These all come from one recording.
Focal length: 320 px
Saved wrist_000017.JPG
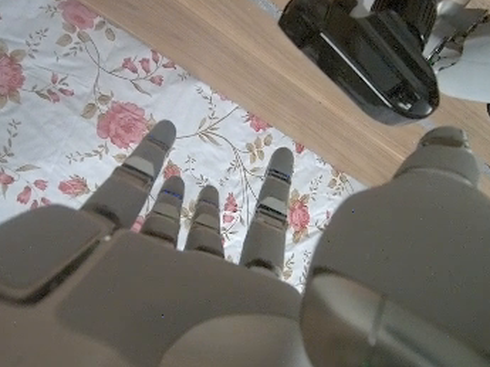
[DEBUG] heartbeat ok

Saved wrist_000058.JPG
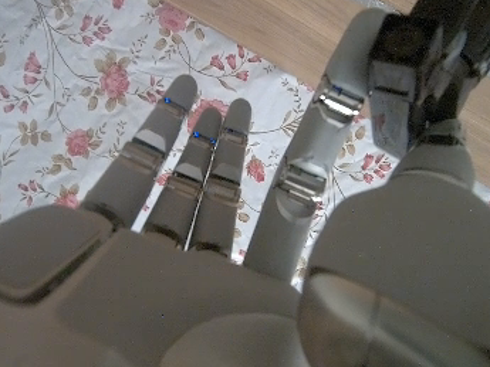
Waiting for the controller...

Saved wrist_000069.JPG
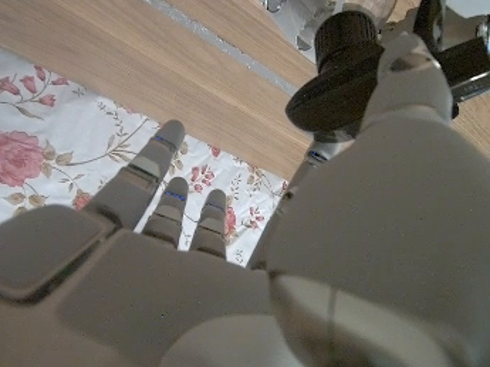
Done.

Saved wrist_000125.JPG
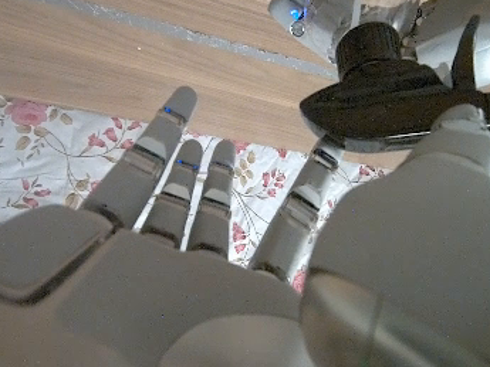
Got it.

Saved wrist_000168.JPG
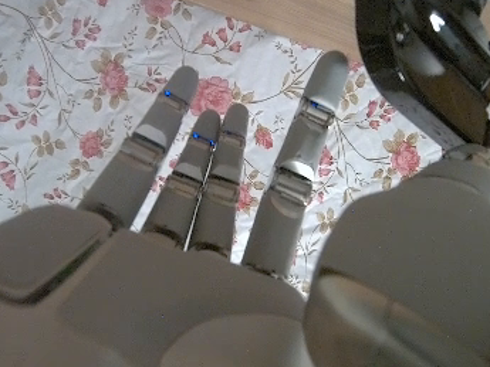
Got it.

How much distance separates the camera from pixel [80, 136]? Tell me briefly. About 61.1 centimeters from the camera.
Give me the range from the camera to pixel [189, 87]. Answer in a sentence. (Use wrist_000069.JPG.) I'd estimate 48.6 centimeters.
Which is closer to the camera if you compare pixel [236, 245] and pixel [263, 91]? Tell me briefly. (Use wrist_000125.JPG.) Looks like pixel [263, 91].
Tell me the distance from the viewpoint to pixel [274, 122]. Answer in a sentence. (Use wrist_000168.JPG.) It's 61.1 centimeters away.
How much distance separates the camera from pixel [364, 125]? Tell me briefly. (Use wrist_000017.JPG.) 50.9 centimeters or so.
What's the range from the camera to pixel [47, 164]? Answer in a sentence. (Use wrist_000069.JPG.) The camera is 49.7 centimeters from pixel [47, 164].
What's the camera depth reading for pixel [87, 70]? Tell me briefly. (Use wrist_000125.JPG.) About 43.0 centimeters.
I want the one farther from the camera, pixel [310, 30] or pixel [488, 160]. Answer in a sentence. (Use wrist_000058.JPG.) Pixel [488, 160] lies farther out.
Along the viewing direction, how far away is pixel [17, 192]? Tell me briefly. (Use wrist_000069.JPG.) Maybe 47.0 centimeters.
